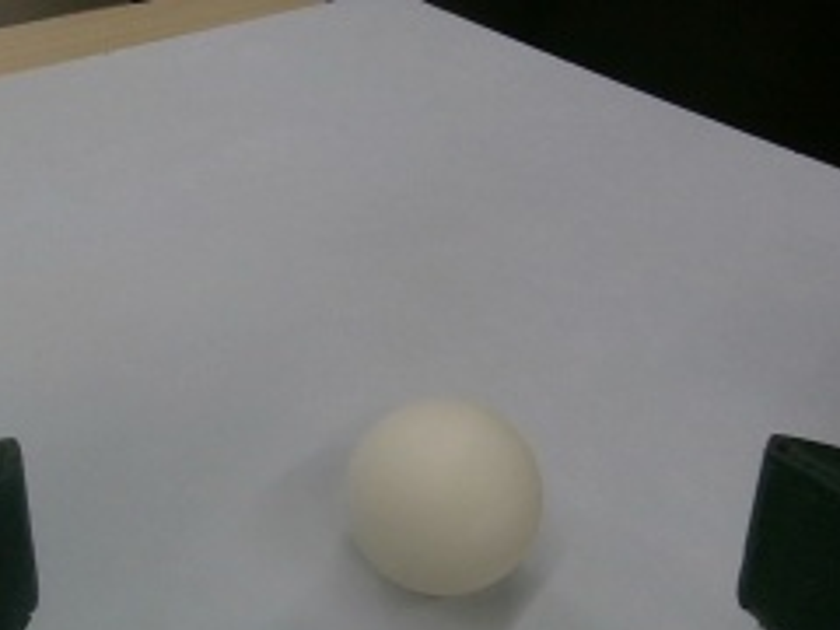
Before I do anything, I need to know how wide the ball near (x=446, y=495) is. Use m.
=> about 0.037 m
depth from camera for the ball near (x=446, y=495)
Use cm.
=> about 14.0 cm
